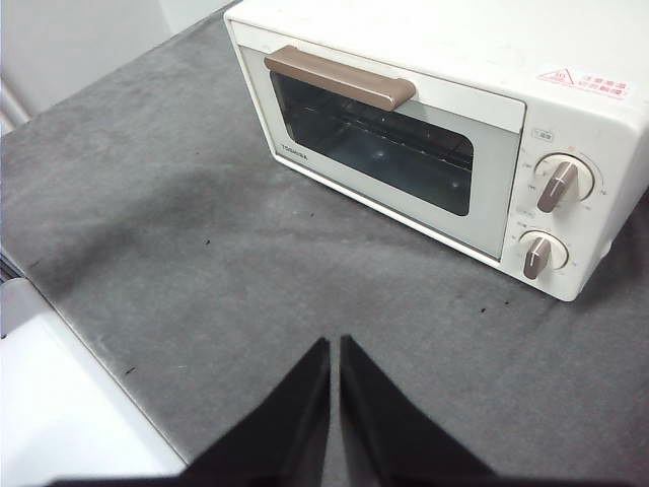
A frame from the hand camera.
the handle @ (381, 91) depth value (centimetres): 32
